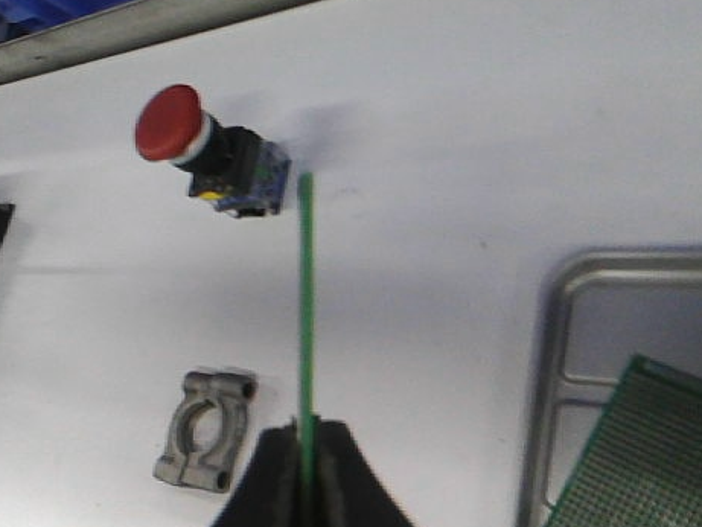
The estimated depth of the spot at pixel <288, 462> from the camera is 3.9 in.
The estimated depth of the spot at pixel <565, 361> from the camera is 10.7 in.
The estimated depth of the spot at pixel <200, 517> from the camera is 13.1 in.
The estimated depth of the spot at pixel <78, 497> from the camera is 14.9 in.
